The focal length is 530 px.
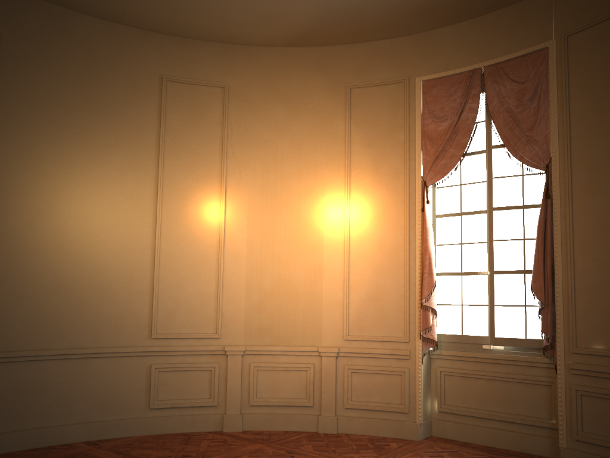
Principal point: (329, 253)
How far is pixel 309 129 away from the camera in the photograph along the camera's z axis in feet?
19.4

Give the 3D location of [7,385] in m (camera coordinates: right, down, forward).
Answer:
(-2.90, 1.19, 4.75)

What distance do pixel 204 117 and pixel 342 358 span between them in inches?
120

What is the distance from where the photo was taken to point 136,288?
17.9 ft

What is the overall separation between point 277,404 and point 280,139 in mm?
2900

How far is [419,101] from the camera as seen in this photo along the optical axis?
5.61 meters

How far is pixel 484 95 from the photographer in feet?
17.9

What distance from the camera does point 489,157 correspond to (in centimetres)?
523

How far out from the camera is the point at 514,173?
512 centimetres

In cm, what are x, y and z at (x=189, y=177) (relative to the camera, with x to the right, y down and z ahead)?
(-152, -83, 574)

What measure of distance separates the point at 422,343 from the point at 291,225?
190 centimetres

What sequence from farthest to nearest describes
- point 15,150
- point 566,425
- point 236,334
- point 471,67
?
point 236,334 → point 471,67 → point 15,150 → point 566,425

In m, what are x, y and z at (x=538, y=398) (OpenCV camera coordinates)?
(1.93, 1.34, 4.89)

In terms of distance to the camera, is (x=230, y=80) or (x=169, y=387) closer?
(x=169, y=387)

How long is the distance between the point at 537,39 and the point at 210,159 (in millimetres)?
3498

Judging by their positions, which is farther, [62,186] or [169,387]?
[169,387]

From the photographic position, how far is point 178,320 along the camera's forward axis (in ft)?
18.3

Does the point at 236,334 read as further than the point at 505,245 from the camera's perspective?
Yes

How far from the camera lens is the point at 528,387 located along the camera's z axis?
4958mm

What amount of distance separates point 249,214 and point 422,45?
2.61m

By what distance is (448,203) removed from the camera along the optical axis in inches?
221

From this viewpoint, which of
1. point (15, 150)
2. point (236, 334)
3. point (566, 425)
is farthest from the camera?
point (236, 334)

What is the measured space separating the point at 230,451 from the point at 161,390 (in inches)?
44.6
